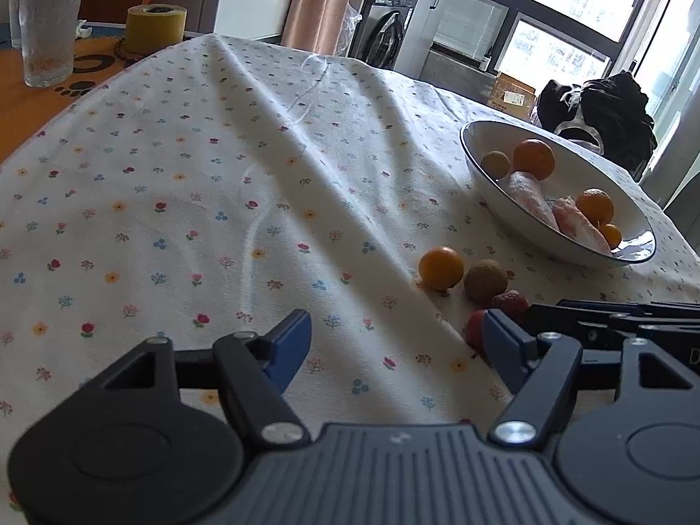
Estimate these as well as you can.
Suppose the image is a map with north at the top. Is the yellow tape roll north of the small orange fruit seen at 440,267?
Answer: yes
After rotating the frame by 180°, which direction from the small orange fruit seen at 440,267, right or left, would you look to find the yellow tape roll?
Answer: right
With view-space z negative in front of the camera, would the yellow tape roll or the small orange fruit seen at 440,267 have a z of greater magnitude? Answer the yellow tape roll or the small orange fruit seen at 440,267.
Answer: the yellow tape roll
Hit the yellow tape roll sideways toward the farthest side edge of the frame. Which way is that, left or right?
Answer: right
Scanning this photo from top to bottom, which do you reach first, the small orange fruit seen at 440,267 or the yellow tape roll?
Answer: the yellow tape roll
